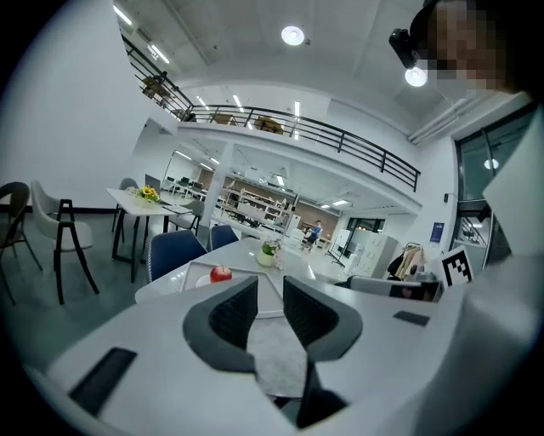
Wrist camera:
Prompt: Which one's nearer, the apple @ column 220, row 274 or the tray @ column 270, row 288?
(1) the apple
(2) the tray
Response: 1

Prompt: What's the distance from my viewpoint to pixel column 218, row 123?
(1) 3.0 m
(2) 6.2 m
Response: 1

Prompt: How far is pixel column 235, row 115 from me, looking through this camera?
(1) 3.3 m
(2) 1.6 m
Response: 1

Prompt: how much further back is pixel column 308, row 225 compared to pixel column 204, row 228
(1) 1.0 m
(2) 3.4 m
(3) 1.8 m
(4) 6.3 m
Response: 2

Prompt: What is the distance between the tray @ column 270, row 288 and pixel column 319, row 175, measured point to point?
(1) 3.7 m
(2) 2.1 m
Response: 1

Prompt: I want to know how far pixel column 204, row 228 is from the apple @ column 220, row 274.
(1) 3.1 m
(2) 1.7 m
Response: 1

Prompt: Does pixel column 258, row 133 or pixel column 319, row 175 sit farther from the camera?
(1) pixel column 319, row 175
(2) pixel column 258, row 133
Response: 1

Prompt: How far are pixel column 218, row 123 and pixel column 308, row 225 from each other?
(1) 5.7 m
(2) 8.6 m
(3) 19.6 m
(4) 13.0 m
Response: 1

